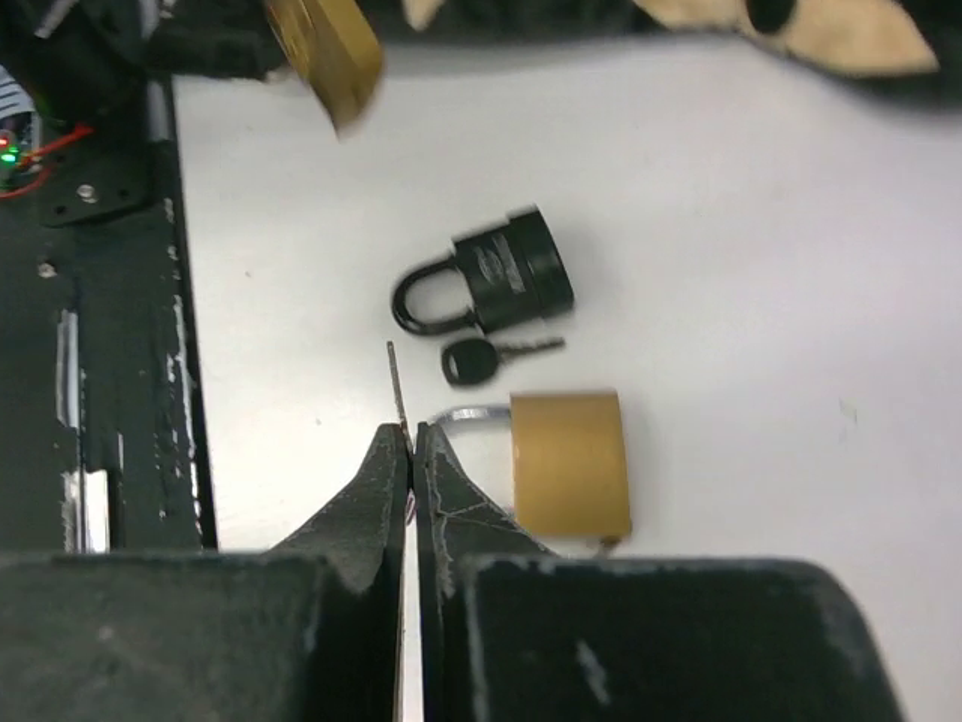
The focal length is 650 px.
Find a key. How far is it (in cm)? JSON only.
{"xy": [474, 357], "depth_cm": 32.7}
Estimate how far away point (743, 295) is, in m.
0.329
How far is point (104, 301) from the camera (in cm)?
37.1
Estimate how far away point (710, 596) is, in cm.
3.3
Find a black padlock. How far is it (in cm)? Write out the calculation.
Pixel: (505, 259)
Edge pixels: (459, 239), (494, 331)
Span in the image = √((494 − 459)² + (331 − 239)²) = 98 px
Real span ≈ 5.2 cm
Depth = focal length × real span / span in the image = 650 × 5.2 / 98 = 34.5 cm
